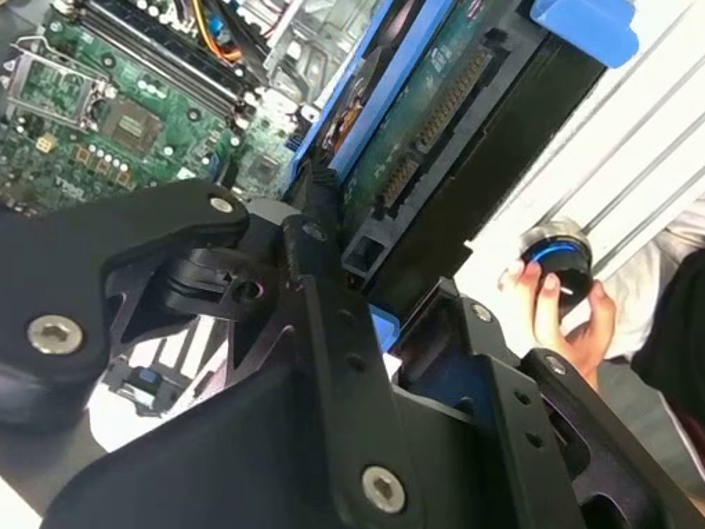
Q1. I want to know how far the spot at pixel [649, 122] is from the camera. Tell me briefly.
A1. The spot at pixel [649, 122] appears at a camera distance of 0.46 m.

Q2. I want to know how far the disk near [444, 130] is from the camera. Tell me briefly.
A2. The disk near [444, 130] appears at a camera distance of 0.11 m.

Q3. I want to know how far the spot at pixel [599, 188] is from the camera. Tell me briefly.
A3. The spot at pixel [599, 188] appears at a camera distance of 0.49 m.

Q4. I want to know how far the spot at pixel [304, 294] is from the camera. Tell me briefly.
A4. The spot at pixel [304, 294] appears at a camera distance of 0.09 m.

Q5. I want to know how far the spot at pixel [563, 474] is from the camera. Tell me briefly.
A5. The spot at pixel [563, 474] appears at a camera distance of 0.08 m.

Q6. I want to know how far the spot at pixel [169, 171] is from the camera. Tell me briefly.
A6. The spot at pixel [169, 171] appears at a camera distance of 0.46 m.

